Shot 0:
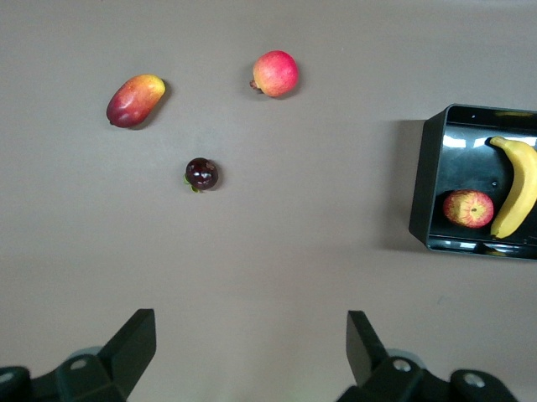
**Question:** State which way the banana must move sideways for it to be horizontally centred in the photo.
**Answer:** left

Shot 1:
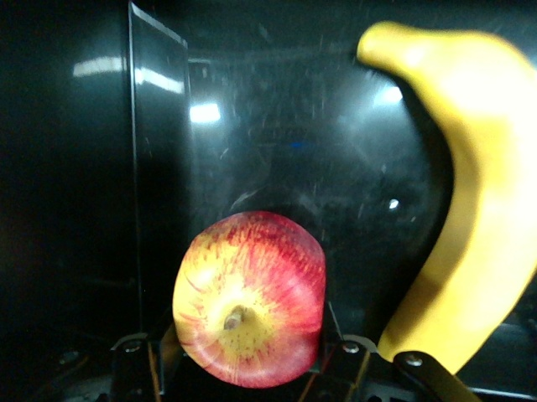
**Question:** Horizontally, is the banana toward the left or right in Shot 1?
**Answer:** right

